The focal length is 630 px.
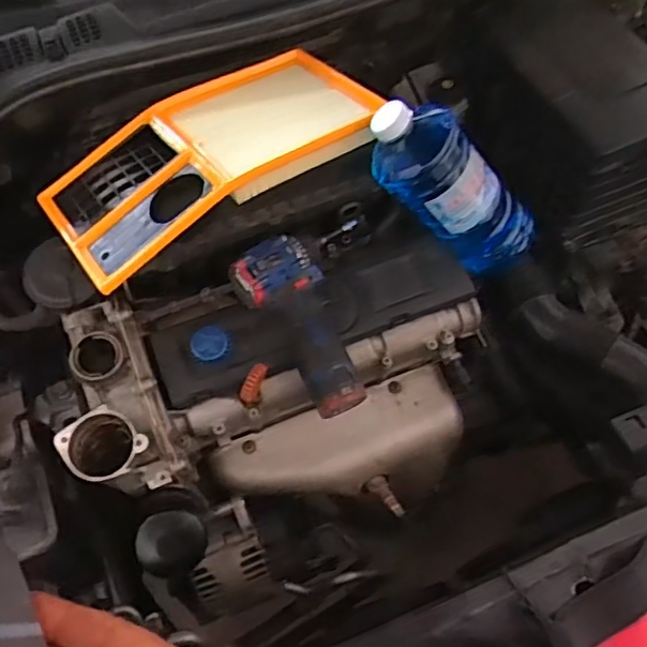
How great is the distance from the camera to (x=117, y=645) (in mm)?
276

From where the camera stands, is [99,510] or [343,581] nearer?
[99,510]

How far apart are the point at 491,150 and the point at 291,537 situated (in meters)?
0.673

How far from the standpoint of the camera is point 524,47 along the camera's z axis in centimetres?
86.3

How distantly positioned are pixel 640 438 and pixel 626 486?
0.075m

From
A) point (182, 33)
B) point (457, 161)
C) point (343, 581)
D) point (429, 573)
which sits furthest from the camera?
point (429, 573)

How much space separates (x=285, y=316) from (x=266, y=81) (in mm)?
302

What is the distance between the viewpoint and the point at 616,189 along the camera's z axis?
81.1cm

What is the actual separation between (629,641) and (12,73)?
85.4 centimetres

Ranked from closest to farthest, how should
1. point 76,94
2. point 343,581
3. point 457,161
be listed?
point 457,161 → point 76,94 → point 343,581

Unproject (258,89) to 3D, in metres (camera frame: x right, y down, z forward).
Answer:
(-0.078, -0.281, 0.756)

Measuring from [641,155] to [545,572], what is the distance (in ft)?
1.684

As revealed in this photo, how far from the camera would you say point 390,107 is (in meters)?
0.637

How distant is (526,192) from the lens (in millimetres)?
932

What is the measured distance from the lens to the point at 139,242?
0.630 m

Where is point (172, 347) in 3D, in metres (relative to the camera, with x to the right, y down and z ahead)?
(-0.167, 0.027, 0.701)

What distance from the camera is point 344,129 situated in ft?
2.208

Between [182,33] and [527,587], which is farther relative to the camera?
[182,33]

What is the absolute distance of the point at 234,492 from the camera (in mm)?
785

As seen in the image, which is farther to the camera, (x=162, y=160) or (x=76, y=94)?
(x=76, y=94)

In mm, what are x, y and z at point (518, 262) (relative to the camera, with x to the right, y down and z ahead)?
(241, -75, 776)

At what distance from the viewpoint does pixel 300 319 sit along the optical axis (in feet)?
2.173

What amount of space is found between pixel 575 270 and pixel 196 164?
582mm
